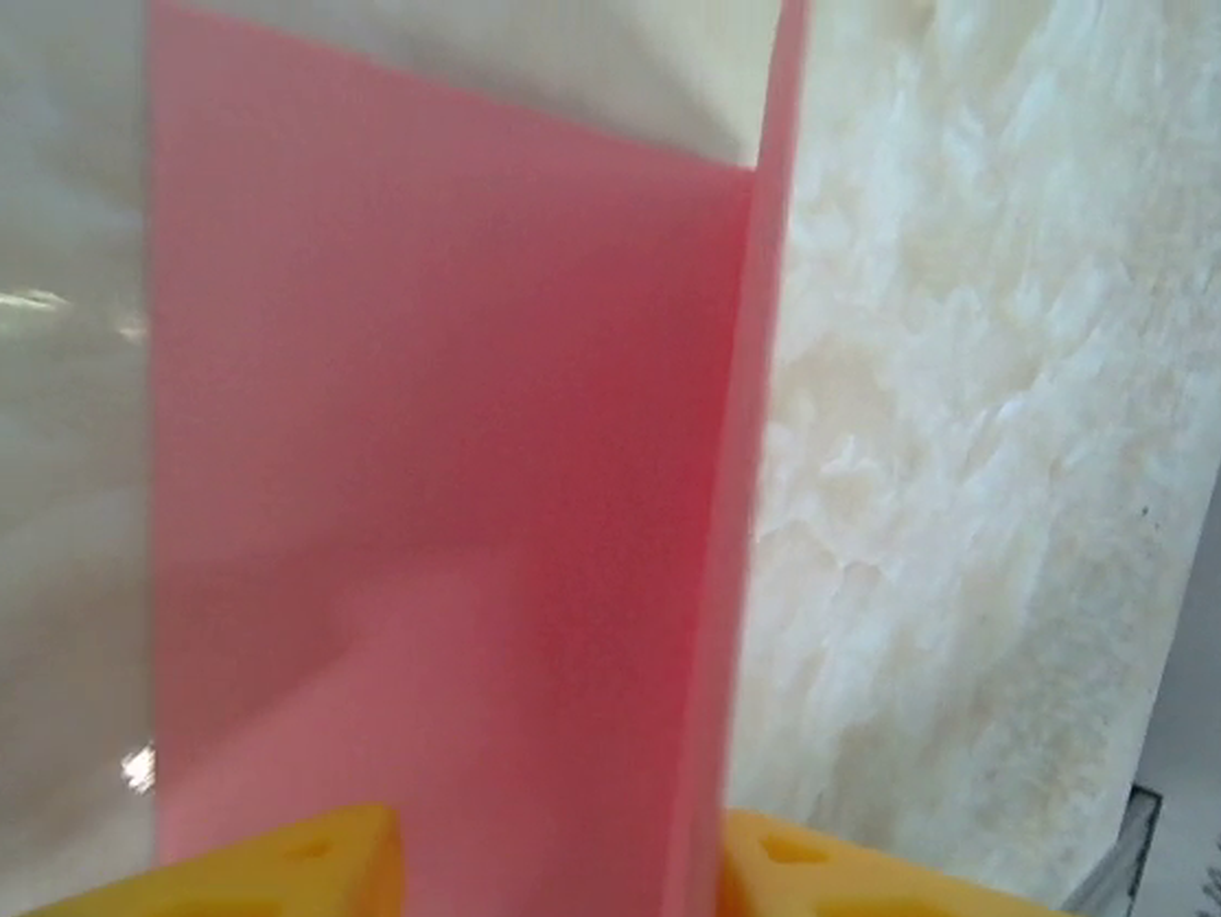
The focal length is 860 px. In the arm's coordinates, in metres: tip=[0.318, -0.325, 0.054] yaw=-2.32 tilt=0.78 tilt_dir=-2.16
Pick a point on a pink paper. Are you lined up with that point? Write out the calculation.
Pink paper: at (462, 329)
Spot straight below the gripper: (361, 714)
Gap right in the image ≈ 0.019 m
Gap up in the image ≈ 0.050 m
Image right, in the arm's axes = (cos(yaw), sin(yaw)) = (cos(-2.32), sin(-2.32)) = (-0.681, -0.732)
Image up, in the arm's axes = (-sin(yaw), cos(yaw)) = (0.732, -0.681)
Move = gap right × image right + gap up × image up = 0.019 × (-0.681, -0.732) + 0.050 × (0.732, -0.681) = (0.024, -0.048) m
Goal = tip + move = (0.318, -0.325) + (0.024, -0.048) = (0.342, -0.373) m
Length of the move = √(0.024² + (-0.048)²) = 0.054 m
Lined up (within 0.02 m)? 0.054 ≥ 0.02, so no
